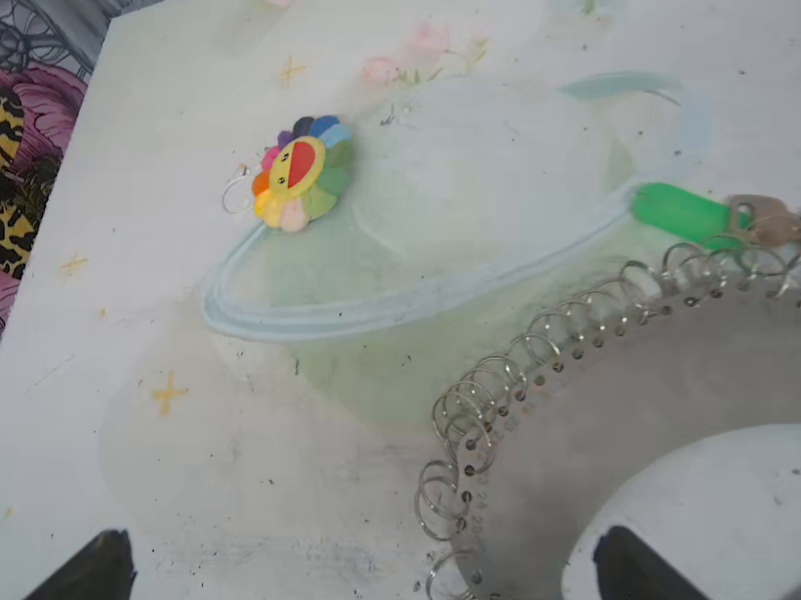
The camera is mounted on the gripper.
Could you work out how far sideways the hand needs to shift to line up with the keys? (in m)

right by 0.140

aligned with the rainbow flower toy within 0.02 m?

no

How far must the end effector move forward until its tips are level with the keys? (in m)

0.139

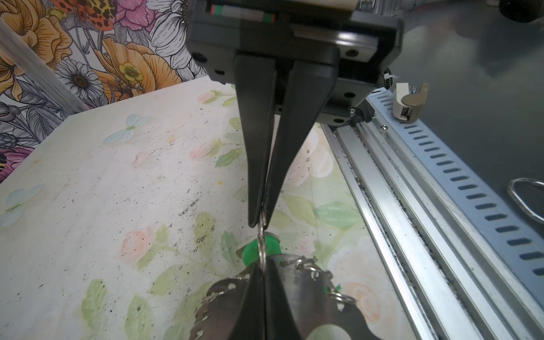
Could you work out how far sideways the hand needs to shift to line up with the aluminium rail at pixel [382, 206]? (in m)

right by 0.133

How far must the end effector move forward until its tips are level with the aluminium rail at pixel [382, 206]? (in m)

0.107

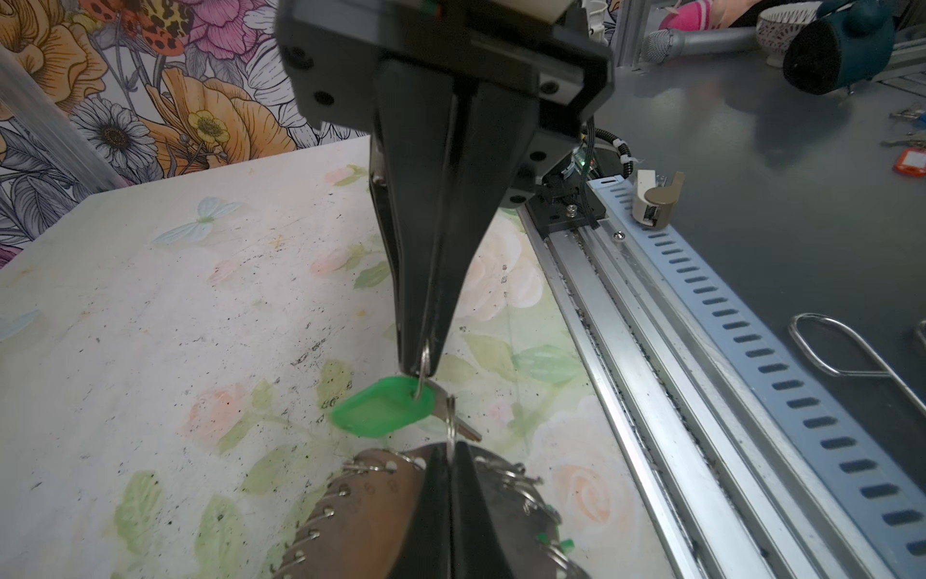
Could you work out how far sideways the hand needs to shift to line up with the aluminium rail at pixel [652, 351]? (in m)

right by 0.148

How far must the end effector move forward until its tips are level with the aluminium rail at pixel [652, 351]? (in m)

0.125

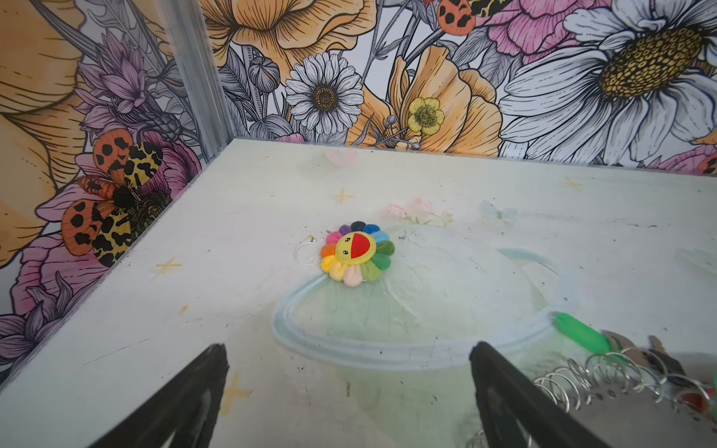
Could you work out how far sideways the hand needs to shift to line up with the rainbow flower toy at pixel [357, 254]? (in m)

right by 0.010

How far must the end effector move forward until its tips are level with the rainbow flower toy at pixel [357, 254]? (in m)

0.132

